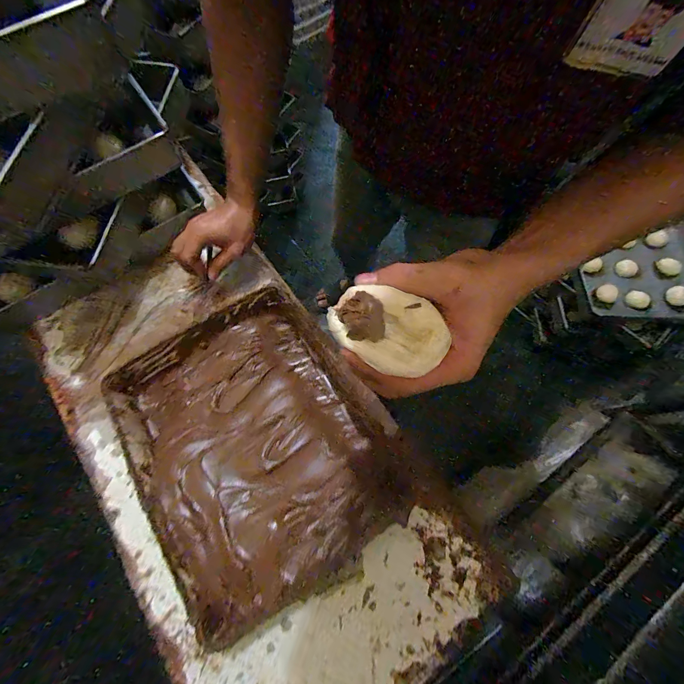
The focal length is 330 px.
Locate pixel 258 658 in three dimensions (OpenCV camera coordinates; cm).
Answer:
(-9.7, 36.9, 38.0)

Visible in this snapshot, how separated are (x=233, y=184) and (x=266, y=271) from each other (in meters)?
0.130

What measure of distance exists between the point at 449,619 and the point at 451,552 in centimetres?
6.9

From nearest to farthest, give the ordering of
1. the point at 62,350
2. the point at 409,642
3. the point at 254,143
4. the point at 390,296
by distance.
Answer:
the point at 390,296 → the point at 409,642 → the point at 254,143 → the point at 62,350

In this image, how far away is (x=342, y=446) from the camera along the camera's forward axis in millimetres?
451

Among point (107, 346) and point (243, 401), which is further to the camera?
point (107, 346)

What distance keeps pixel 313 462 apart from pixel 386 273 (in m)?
0.306

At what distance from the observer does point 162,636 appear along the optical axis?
389mm

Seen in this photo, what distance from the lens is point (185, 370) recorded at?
0.488 meters

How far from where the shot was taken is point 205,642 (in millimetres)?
342

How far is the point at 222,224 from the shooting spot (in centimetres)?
47.4

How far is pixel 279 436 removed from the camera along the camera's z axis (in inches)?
17.56

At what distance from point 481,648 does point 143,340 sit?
0.614 m

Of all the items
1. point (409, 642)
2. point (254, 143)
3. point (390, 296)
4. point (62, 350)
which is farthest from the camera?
point (62, 350)

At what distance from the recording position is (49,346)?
0.525m

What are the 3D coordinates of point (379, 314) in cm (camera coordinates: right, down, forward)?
(2.3, -1.7, 20.3)

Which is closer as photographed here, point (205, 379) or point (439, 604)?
point (439, 604)

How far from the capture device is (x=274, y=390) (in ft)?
1.563

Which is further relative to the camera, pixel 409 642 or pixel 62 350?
pixel 62 350

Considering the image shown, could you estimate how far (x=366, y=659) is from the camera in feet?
1.244

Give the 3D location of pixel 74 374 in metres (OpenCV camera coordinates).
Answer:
(-0.423, 0.052, 0.514)

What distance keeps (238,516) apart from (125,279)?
1.455 ft

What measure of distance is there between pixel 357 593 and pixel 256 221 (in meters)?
0.526
